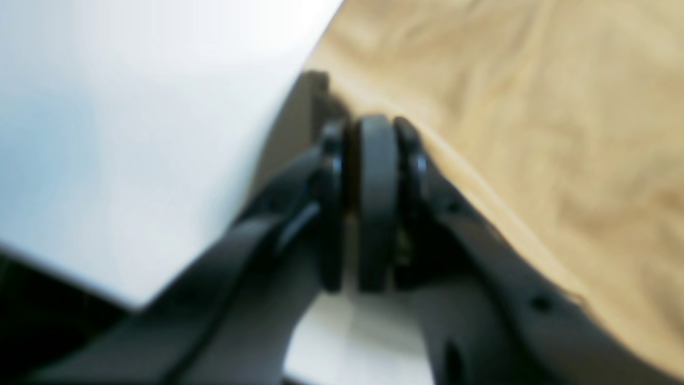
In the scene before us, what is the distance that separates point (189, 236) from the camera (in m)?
0.183

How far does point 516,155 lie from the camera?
19.6 cm

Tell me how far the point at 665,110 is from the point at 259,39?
0.205 meters

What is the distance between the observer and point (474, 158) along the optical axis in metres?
0.194

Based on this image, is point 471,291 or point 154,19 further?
point 154,19

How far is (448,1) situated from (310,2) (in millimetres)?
67

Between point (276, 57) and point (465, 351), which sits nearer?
point (465, 351)

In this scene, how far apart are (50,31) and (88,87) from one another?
0.099 ft

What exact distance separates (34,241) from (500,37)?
227 mm

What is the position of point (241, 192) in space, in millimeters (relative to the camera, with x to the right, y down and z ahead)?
(-44, 0, 185)

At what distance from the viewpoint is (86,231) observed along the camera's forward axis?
180 mm

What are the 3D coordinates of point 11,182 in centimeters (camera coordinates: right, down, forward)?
(-13.7, -0.5, 17.9)

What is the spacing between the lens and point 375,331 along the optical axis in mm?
188

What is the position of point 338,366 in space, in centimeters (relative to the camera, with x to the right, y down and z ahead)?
(-0.1, 7.5, 18.6)

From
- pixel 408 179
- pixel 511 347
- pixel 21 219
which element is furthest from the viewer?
pixel 21 219

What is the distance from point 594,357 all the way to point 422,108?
152 millimetres

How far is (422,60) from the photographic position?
0.634 ft

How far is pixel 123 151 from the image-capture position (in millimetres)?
182

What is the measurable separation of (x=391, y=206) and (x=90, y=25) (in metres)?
0.167

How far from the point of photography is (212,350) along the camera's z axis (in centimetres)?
5.8

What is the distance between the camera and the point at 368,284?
0.340 feet

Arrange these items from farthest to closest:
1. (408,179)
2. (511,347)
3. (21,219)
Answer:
(21,219) > (408,179) > (511,347)

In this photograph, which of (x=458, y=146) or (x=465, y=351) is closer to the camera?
(x=465, y=351)
